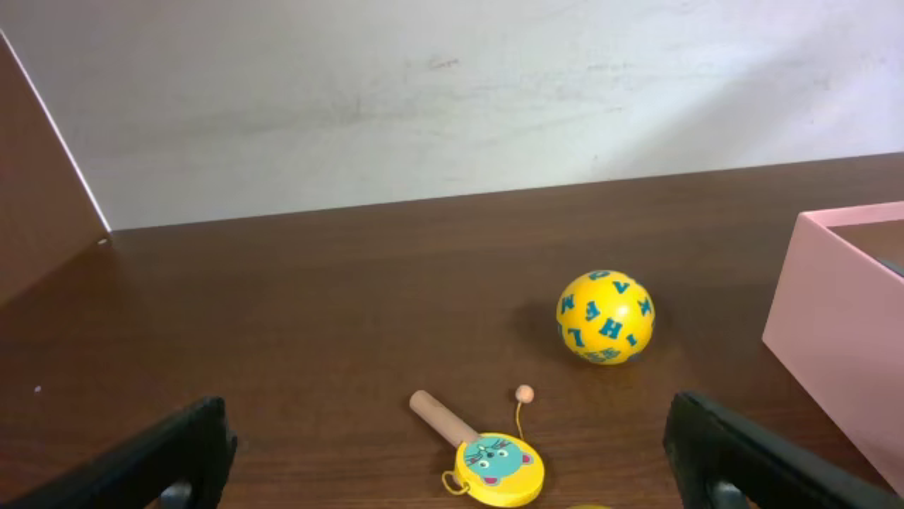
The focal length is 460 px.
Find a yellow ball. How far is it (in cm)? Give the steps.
Position in the image: (603, 313)
Edges: (557, 317), (654, 317)
Span in pixels = 654 - 557 = 97 px
Actual span ≈ 6.4 cm
Depth = focal length · actual span / span in pixels = 460 · 6.4 / 97 = 30.4 cm
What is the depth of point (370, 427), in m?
0.31
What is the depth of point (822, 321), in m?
0.26
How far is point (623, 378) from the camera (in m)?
0.32
